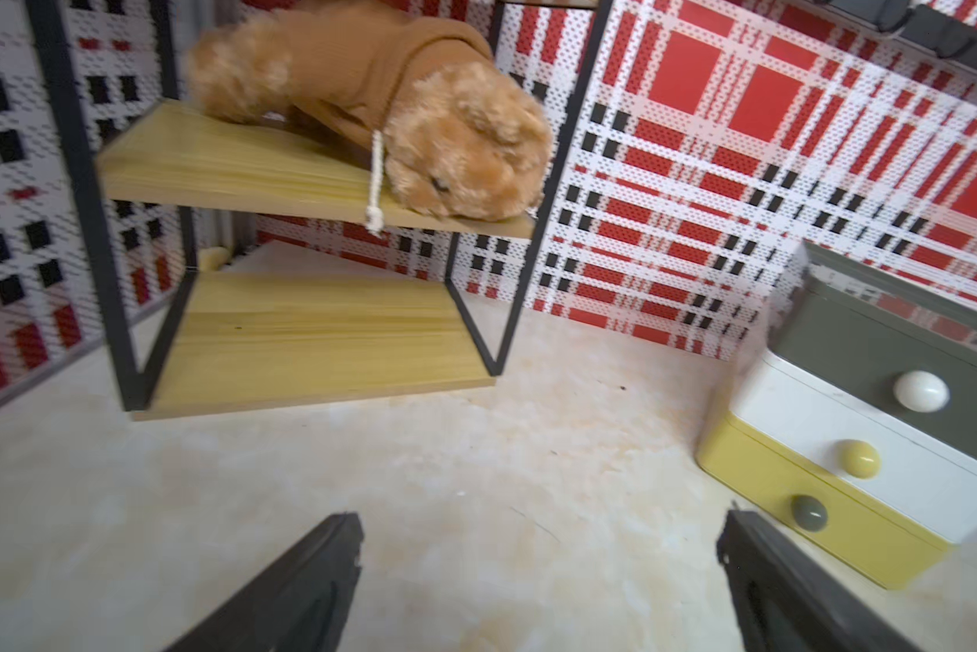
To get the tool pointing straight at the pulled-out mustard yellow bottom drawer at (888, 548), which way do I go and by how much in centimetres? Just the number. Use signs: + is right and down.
(31.0, 24.6)

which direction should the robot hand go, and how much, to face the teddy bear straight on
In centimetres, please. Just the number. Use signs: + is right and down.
(-10.3, -9.9)

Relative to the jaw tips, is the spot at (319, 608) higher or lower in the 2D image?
Lower

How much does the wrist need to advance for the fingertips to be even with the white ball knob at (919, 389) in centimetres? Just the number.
17.1

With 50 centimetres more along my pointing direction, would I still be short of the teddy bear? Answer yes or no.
No

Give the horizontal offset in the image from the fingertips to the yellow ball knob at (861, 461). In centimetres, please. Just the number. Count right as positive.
26.3

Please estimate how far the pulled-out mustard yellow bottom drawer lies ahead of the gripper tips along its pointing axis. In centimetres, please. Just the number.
15.8

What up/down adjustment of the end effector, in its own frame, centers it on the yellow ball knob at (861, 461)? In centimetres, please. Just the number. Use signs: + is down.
16.0

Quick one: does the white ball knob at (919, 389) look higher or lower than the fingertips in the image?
Higher

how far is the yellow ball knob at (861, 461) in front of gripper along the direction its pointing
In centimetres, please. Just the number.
17.1

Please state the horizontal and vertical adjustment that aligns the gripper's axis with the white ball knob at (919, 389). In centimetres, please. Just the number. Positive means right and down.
(28.1, 9.1)

